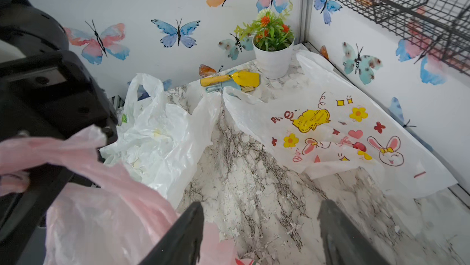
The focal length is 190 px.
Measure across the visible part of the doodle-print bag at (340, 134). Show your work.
Actual size ~ 24.1 cm
Edges: (307, 175), (371, 98)
Apparent size = sqrt((371 - 307)**2 + (175 - 98)**2) = 100 px
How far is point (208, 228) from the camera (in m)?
0.27
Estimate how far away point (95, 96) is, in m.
0.12
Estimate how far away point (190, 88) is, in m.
0.65
